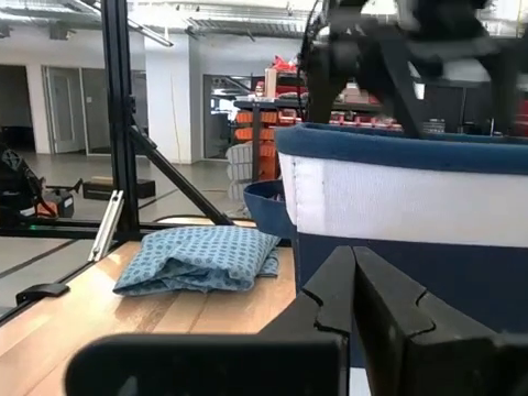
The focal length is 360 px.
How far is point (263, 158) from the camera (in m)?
2.565
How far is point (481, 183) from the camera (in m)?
0.133
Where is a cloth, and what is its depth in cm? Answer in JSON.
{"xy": [201, 259], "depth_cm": 50.8}
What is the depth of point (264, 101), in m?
2.454
